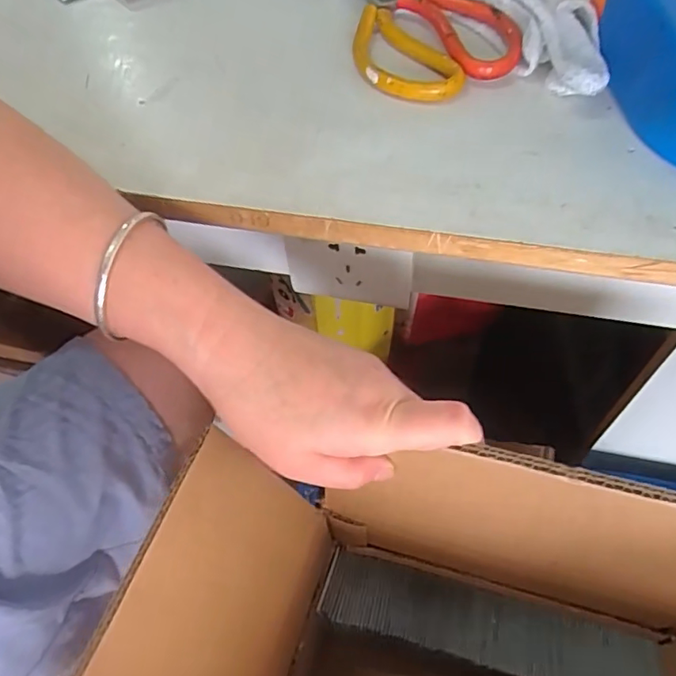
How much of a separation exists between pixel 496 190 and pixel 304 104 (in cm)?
13.1

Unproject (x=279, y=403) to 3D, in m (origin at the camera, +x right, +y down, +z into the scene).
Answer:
(-0.024, 0.027, 0.230)

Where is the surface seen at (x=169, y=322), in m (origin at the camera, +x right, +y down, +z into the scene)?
(-0.072, -0.007, 0.237)

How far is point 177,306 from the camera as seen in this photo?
0.237 metres

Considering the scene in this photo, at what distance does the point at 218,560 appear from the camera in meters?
0.281

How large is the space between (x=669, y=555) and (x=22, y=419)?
16.23 inches

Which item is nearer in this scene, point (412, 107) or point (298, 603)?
point (412, 107)

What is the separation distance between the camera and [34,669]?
0.373 metres

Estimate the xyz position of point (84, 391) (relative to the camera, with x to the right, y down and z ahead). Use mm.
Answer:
(-186, 39, 413)

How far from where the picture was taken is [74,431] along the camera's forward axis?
1.322 feet

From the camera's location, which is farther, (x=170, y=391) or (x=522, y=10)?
(x=170, y=391)

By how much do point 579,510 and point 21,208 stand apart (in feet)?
0.923

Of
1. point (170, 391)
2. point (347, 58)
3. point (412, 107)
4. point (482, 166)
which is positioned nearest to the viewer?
point (482, 166)

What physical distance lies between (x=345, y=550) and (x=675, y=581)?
20.8 centimetres

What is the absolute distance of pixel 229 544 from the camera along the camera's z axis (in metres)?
0.285

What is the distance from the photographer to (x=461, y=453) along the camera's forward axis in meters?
0.247

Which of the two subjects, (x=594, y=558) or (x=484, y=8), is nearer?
(x=594, y=558)

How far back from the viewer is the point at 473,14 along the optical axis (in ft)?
1.082

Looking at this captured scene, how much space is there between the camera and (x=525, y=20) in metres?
0.313

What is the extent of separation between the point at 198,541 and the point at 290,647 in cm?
12.9

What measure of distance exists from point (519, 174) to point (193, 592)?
26.0 centimetres

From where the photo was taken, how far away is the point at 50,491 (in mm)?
387

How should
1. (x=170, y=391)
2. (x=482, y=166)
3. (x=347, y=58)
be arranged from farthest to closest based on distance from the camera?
(x=170, y=391), (x=347, y=58), (x=482, y=166)
